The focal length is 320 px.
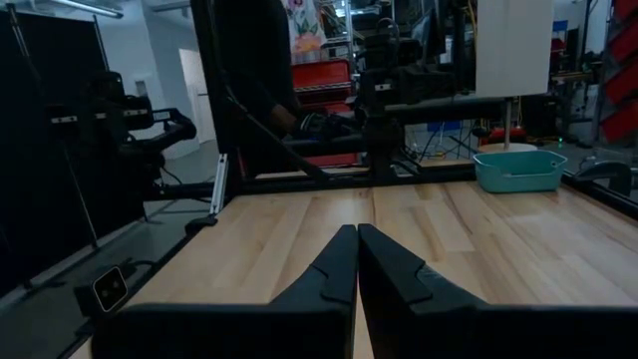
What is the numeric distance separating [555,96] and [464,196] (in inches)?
152.57

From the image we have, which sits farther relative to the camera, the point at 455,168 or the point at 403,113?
the point at 403,113

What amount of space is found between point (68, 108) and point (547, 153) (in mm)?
955

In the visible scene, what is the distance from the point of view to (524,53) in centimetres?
73.1

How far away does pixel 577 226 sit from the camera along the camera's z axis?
48.5cm

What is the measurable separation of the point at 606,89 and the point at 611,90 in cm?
5.9

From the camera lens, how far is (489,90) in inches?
30.69

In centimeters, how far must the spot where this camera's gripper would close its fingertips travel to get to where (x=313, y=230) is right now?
46.6

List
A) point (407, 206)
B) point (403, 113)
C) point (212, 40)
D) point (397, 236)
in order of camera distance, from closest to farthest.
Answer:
1. point (397, 236)
2. point (407, 206)
3. point (212, 40)
4. point (403, 113)

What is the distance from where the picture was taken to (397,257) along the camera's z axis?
0.079 m

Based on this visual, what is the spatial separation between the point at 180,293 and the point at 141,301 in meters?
0.050

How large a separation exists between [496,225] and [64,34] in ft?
9.912

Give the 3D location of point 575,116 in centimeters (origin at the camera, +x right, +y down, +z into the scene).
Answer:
(278.8, -71.8, 352.9)

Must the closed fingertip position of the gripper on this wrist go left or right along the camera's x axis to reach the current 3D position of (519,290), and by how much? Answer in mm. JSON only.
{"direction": "right", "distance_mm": 213}

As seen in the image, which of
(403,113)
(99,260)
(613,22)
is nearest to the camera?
(403,113)

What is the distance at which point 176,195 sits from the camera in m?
0.834

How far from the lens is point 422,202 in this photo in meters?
0.638

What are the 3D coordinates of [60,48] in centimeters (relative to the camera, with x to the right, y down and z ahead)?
(-186.9, -95.1, 229.5)

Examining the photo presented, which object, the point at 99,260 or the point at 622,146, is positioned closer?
the point at 99,260

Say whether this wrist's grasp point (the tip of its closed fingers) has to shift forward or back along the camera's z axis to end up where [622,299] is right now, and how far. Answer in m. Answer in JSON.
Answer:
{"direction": "forward", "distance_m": 0.224}

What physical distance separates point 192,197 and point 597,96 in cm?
366.8

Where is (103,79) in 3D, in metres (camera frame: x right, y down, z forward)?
(-0.438, -0.205, 0.643)

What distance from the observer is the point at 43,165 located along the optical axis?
7.159 feet

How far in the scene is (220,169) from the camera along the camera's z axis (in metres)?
0.757

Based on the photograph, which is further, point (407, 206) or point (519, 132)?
point (519, 132)

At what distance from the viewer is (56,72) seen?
226.0cm

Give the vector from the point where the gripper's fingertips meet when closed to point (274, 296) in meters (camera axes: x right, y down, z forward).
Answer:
(-0.069, 0.124, 0.291)
